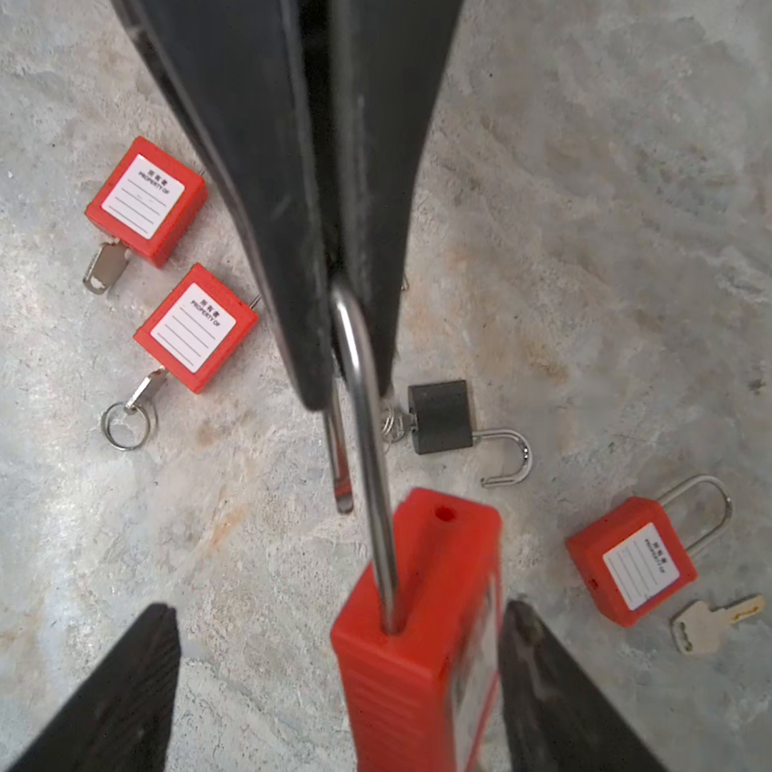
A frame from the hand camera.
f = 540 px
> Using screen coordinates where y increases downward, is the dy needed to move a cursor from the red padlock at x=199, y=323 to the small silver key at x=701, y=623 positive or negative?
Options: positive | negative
positive
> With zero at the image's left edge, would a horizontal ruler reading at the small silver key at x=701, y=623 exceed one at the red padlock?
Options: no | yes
yes
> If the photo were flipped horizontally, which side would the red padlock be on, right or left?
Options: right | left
right
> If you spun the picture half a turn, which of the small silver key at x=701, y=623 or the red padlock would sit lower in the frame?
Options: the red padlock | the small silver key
the red padlock
